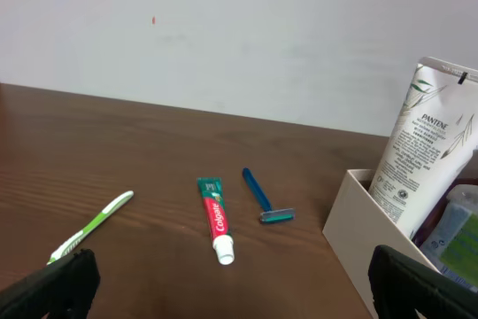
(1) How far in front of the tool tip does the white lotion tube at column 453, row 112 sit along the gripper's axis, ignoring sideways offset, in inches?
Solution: 5.3 in
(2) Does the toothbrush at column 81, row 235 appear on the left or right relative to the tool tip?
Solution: Left
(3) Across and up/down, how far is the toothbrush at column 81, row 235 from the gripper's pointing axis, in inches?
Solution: Left: 6.0 in; down: 5.2 in
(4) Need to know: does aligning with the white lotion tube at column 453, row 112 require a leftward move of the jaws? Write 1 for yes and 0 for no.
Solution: 0
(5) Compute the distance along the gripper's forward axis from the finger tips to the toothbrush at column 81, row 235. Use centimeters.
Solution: 16.4 cm
